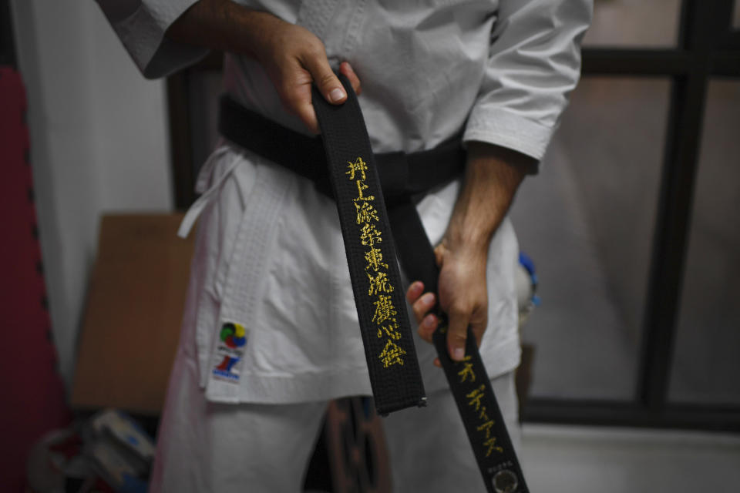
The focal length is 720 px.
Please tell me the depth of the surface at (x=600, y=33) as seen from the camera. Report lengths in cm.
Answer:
182.1 cm
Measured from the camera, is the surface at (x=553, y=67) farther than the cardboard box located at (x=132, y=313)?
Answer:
No
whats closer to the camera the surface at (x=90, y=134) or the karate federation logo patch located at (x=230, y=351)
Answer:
The karate federation logo patch located at (x=230, y=351)
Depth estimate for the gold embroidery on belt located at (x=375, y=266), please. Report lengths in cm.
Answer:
70.3 cm
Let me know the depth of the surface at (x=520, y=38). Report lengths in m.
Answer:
0.817 m
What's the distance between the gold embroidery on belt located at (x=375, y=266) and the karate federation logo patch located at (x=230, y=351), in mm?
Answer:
214 mm
